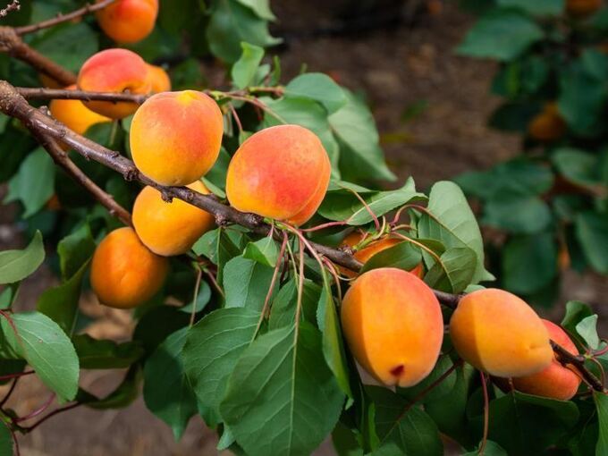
- What is the direct line distance between the point at (289,329) and the green leaf @ (169,384)?
- Around 12.5 cm
- What is the direct line distance between the point at (130,291) and the point at (251,329)?
- Around 9.8 cm
- For this image, determine the depth of the green leaf @ (169,384).
- Around 56.1 cm
- Is it the point at (130,291) or the point at (251,329) that's farther from the camera?
- The point at (130,291)
- In this picture, how far from the camera is the point at (388,334)?
- Around 44.3 cm
